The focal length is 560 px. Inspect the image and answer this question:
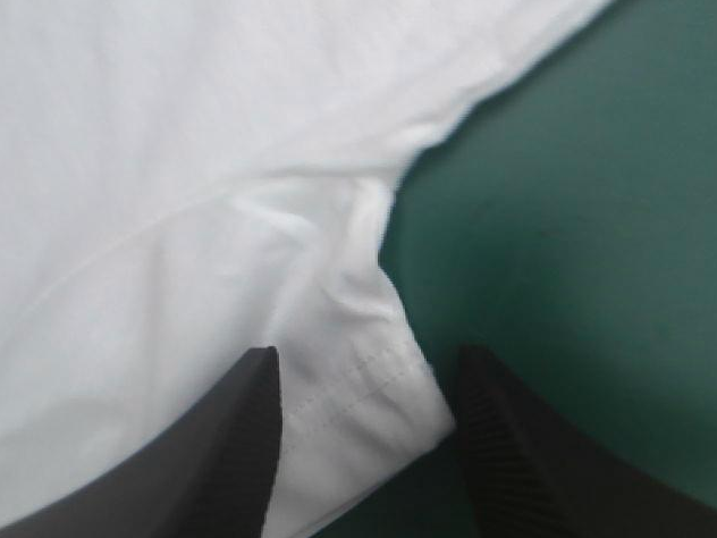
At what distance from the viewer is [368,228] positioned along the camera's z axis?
4.60 inches

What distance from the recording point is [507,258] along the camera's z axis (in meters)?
0.113

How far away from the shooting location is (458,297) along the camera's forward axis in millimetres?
116

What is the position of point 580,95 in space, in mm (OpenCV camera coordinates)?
(42, -33, 107)

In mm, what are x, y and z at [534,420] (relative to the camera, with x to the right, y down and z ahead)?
(28, 24, 89)

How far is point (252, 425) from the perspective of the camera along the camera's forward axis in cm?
9.9

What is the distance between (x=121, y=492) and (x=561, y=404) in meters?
0.080

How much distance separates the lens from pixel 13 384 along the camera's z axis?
13.9 centimetres

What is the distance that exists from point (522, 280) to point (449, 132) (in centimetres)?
3.3

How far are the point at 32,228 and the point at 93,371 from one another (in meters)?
0.039

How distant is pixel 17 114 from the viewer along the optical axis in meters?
0.137

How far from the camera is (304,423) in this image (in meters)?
0.124

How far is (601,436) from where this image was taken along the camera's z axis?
0.363ft

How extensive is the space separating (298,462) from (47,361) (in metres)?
0.067

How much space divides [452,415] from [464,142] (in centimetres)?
5.6

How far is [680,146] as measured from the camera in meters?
0.103

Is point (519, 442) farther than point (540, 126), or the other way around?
point (540, 126)

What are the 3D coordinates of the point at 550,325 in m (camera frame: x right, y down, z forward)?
(0.038, 0.011, 0.112)

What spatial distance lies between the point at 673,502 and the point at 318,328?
7.5 centimetres

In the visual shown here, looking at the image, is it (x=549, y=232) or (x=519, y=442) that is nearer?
(x=519, y=442)
